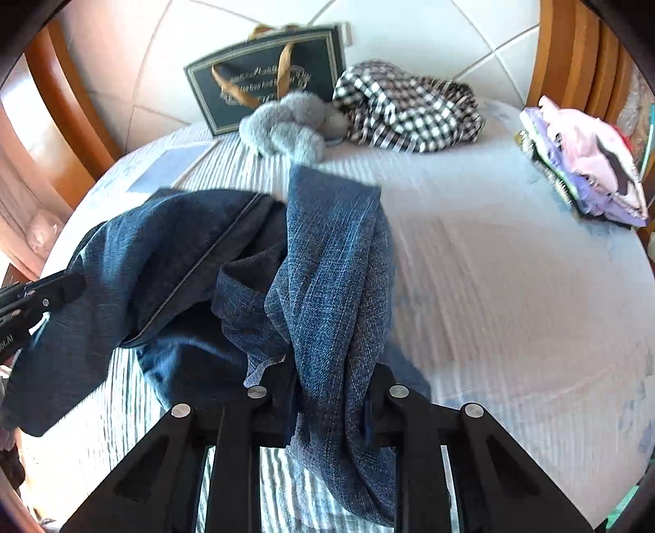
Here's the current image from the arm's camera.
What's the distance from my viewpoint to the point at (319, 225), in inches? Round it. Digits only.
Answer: 5
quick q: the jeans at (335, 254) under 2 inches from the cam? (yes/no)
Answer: no
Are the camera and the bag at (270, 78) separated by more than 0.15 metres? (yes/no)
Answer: yes
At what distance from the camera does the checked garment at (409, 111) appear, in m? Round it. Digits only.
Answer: 0.29
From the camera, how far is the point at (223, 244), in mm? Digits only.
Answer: 144
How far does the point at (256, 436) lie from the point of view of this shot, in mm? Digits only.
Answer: 64
